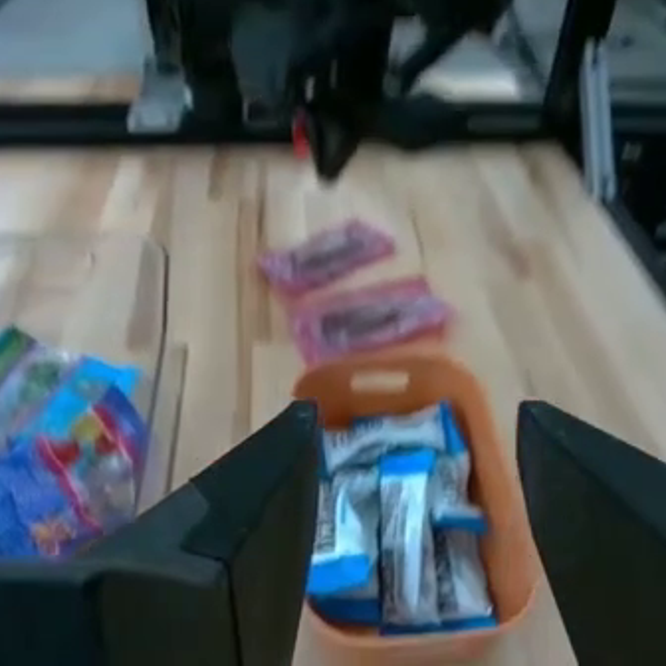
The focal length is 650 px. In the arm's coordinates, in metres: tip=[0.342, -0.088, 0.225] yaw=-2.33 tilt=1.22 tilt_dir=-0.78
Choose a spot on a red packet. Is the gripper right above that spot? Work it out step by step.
Red packet: pixel (363, 320)
Where the gripper would land: below the picture
Offset right in the picture ≈ 0.002 m
Offset up in the picture ≈ 0.279 m
Picture right, in the arm's axes = (cos(yaw), sin(yaw)) = (cos(-2.33), sin(-2.33)) = (-0.688, -0.725)
Picture up, in the arm's axes = (-sin(yaw), cos(yaw)) = (0.725, -0.688)
Move = offset right × picture right + offset up × picture up = 0.002 × (-0.688, -0.725) + 0.279 × (0.725, -0.688) = (0.201, -0.193) m
Goal = tip + move = (0.342, -0.088) + (0.201, -0.193) = (0.543, -0.281) m
Distance to move = √(0.201² + (-0.193)²) = 0.279 m
Lined up (within 0.02 m)? 0.279 ≥ 0.02, so no
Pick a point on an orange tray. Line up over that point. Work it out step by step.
Orange tray: pixel (399, 381)
Where the gripper would land: below the picture
Offset right in the picture ≈ 0.021 m
Offset up in the picture ≈ 0.187 m
Picture right, in the arm's axes = (cos(yaw), sin(yaw)) = (cos(-2.33), sin(-2.33)) = (-0.688, -0.725)
Picture up, in the arm's axes = (-sin(yaw), cos(yaw)) = (0.725, -0.688)
Move = offset right × picture right + offset up × picture up = 0.021 × (-0.688, -0.725) + 0.187 × (0.725, -0.688) = (0.121, -0.144) m
Goal = tip + move = (0.342, -0.088) + (0.121, -0.144) = (0.463, -0.232) m
Distance to move = √(0.121² + (-0.144)²) = 0.188 m
Lined up before the move (within 0.02 m)? 0.188 ≥ 0.02, so no
